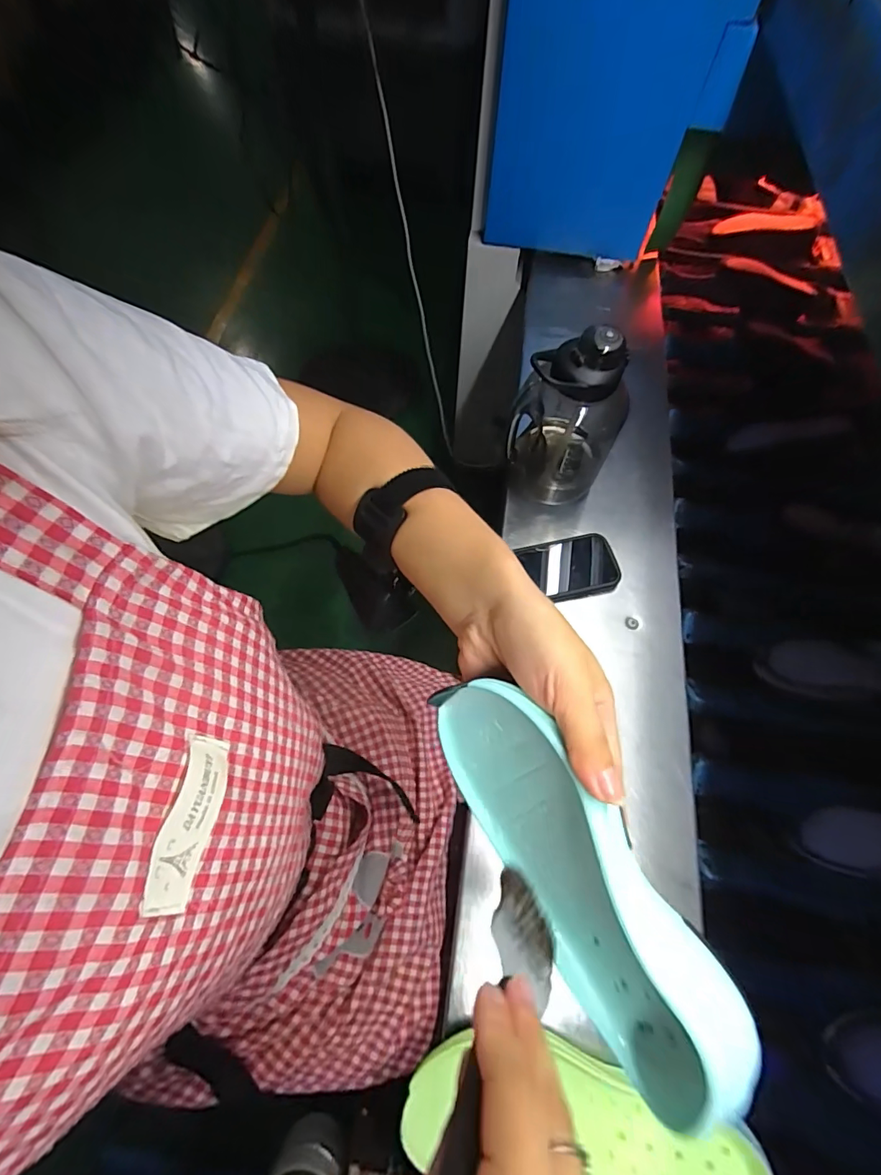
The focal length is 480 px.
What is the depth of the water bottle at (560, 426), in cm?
60.1
